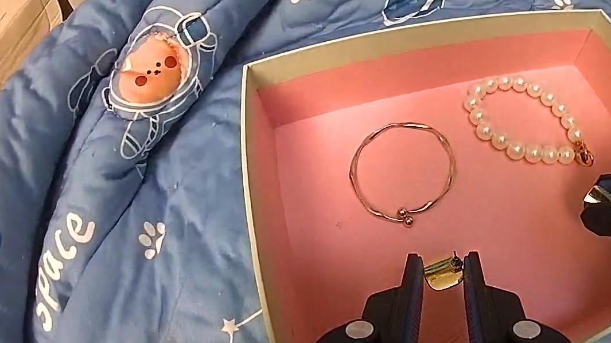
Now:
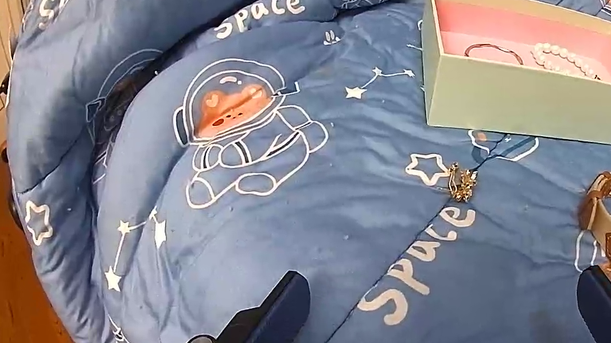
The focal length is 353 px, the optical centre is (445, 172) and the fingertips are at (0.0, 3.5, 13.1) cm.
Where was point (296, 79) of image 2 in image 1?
out of view
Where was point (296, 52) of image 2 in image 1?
[123, 332]
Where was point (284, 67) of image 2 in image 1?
out of view
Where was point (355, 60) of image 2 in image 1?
[194, 311]
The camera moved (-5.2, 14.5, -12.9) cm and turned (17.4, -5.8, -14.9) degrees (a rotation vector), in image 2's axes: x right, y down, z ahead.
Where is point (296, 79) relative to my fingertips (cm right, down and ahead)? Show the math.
In image 1: out of view, so can't triangulate
Estimated depth: about 20.6 cm
Right of the camera: about -9.5 cm
Down from the camera: about -6.0 cm
From the fingertips = (right, down, depth) - fingertips = (-9.5, -6.0, 20.6) - (0.0, 3.5, 13.1) = (-9.5, -9.5, 7.5) cm
Between the fingers? no
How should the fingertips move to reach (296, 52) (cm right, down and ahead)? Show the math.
In image 1: (123, 332)
Lens distortion: too large to triangulate
Estimated depth: about 22.1 cm
Right of the camera: about -10.4 cm
Down from the camera: about -8.4 cm
From the fingertips = (right, down, depth) - fingertips = (-10.4, -8.4, 22.1) - (0.0, 3.5, 13.1) = (-10.4, -11.9, 9.0) cm
Between the fingers? no
